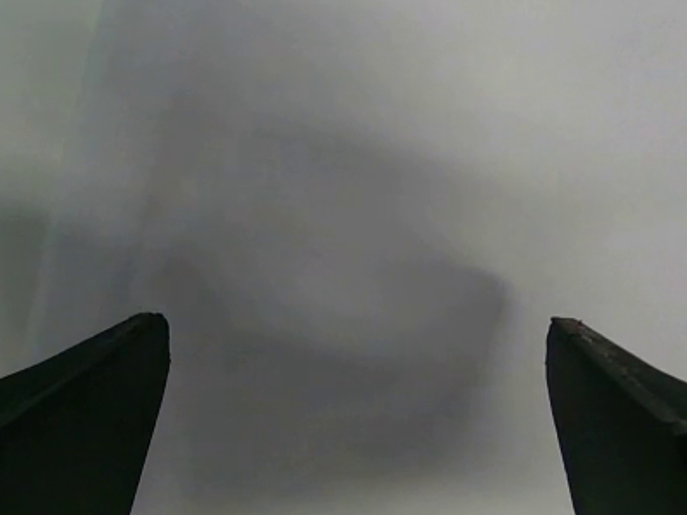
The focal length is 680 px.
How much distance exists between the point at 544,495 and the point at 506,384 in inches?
1.54

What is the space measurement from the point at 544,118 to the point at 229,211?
76 mm

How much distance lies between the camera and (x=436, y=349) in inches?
6.76

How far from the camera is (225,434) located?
6.83 inches

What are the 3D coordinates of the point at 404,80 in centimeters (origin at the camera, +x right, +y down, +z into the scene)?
(1.4, -3.9, 14.9)

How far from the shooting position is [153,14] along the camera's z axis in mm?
141

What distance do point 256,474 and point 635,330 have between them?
10.7 cm

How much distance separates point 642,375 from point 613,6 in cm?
8.9

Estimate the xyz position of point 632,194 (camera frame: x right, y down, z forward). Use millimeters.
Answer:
(71, -16, 163)

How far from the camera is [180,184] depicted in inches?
6.00

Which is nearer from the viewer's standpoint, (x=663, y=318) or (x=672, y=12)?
(x=672, y=12)

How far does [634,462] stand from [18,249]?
0.131 m

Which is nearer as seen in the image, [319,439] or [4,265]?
[4,265]

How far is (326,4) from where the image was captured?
0.469 ft

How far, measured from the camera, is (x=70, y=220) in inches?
6.00

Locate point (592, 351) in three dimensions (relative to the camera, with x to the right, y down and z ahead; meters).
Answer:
(0.043, 0.016, 0.116)

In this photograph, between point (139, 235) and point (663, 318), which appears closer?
point (139, 235)

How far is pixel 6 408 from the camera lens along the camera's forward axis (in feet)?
0.309

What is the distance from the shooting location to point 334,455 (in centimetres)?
17.8

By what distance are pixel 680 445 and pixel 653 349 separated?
0.108 meters

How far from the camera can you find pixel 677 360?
0.591ft
